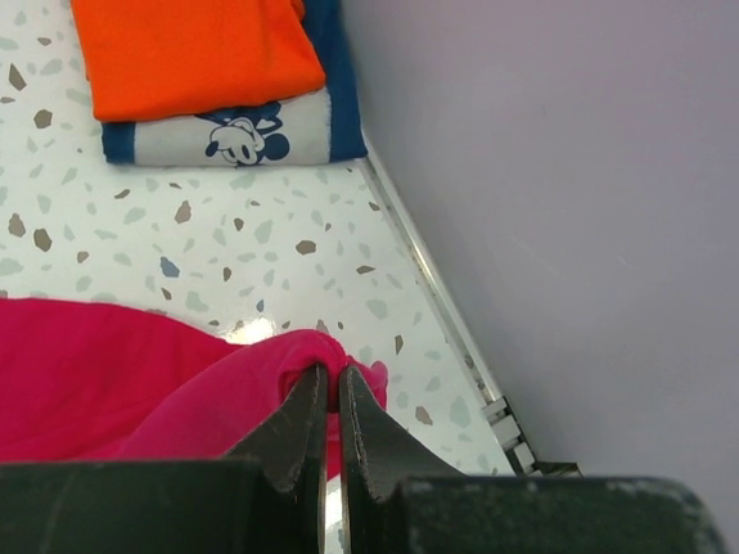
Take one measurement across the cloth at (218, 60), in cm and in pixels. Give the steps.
Actual size: about 19.4 cm
Opposite edges: (85, 60), (316, 60)
Size in the image = 316 - 85 = 231 px
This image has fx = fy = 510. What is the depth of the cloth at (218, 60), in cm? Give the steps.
Distance from the camera = focal length * actual size / size in the image = 510 * 19.4 / 231 = 42.8 cm
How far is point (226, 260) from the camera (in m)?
0.448
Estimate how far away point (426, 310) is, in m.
0.484
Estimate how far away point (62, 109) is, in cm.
44.3
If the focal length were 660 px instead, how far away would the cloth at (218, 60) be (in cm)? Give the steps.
Distance from the camera = focal length * actual size / size in the image = 660 * 19.4 / 231 = 55.4 cm
